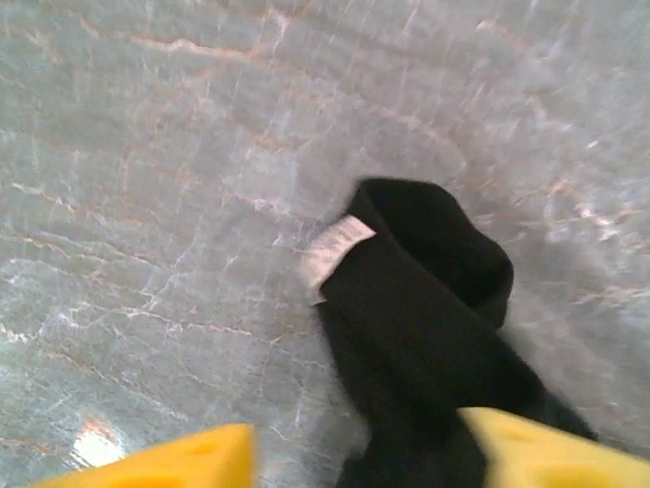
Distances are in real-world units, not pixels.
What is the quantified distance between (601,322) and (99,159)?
0.779 ft

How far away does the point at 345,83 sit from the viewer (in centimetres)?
22.1

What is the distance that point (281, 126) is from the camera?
0.726 ft

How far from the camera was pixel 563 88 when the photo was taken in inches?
8.73

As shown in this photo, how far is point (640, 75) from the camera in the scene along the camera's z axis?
22.2 cm

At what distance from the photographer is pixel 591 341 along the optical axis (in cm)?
22.3

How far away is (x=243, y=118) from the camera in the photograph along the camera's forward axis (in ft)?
0.73

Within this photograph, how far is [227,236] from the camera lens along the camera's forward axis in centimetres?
22.2

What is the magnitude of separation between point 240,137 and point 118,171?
55mm

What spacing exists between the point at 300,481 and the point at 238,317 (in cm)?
7.9

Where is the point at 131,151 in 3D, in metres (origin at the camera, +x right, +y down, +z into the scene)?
(-0.084, -0.040, 0.221)

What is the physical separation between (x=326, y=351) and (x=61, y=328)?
0.12 metres

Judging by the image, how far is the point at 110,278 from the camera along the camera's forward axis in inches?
8.73

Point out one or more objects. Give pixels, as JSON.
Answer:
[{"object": "white label", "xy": [336, 251]}]

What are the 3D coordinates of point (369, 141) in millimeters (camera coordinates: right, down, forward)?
(20, -46, 222)
